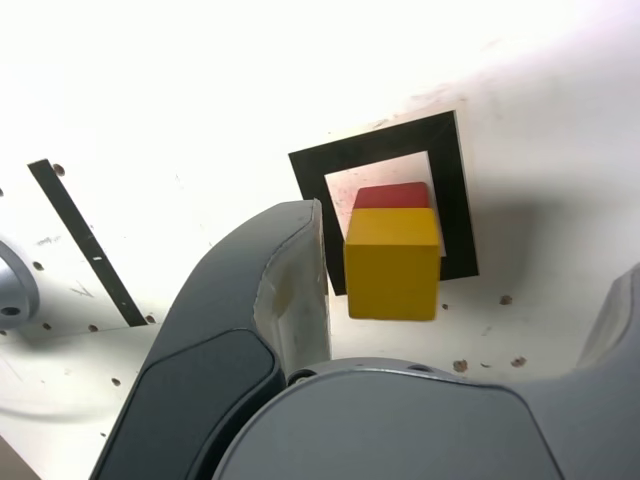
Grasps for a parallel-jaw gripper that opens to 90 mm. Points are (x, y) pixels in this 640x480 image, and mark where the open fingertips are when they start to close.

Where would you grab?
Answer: [[331, 251], [458, 251]]

